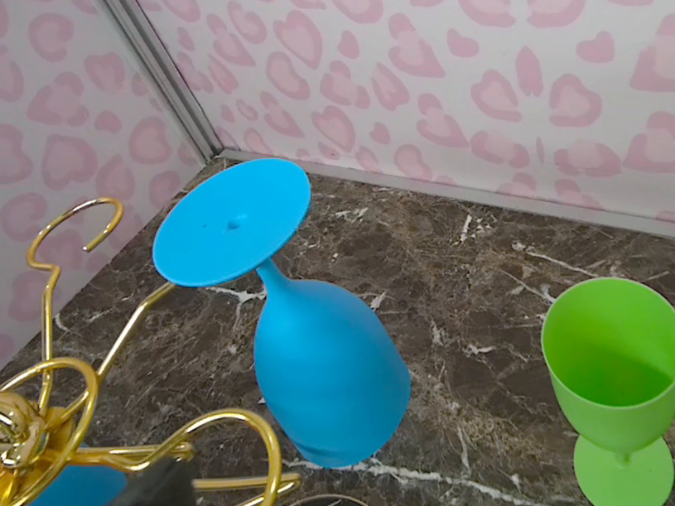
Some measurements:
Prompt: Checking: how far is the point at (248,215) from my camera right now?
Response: 28.5cm

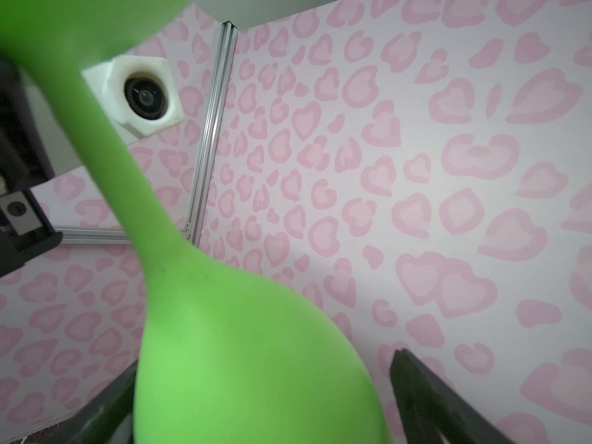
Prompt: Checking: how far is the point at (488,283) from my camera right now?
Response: 34.4cm

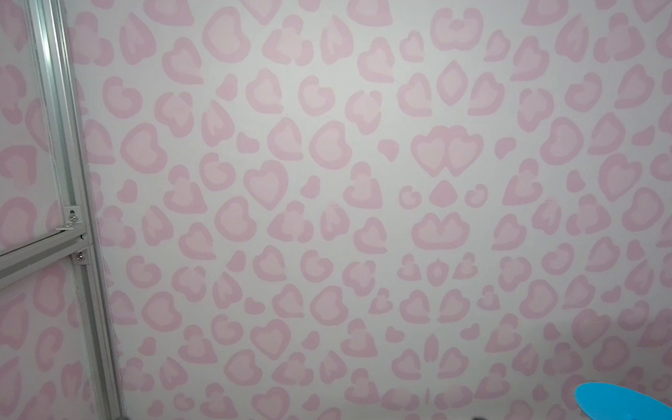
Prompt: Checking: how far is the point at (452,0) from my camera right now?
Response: 57.5cm

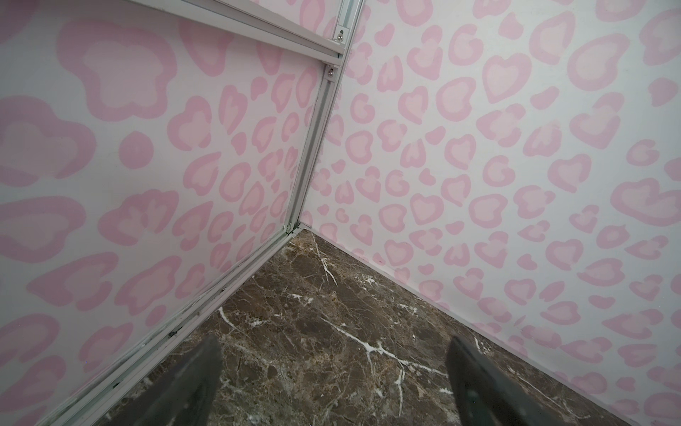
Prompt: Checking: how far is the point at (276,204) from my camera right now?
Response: 58.8cm

